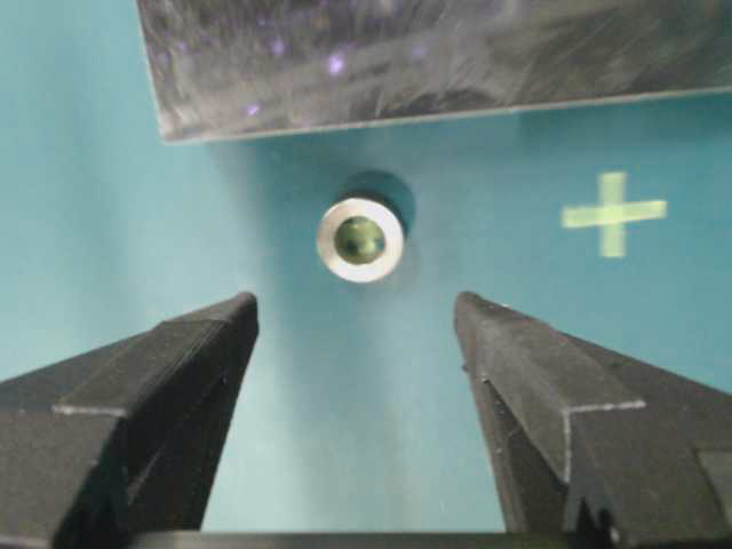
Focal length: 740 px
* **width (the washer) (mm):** 24
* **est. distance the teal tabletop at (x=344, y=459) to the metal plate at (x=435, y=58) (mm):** 135
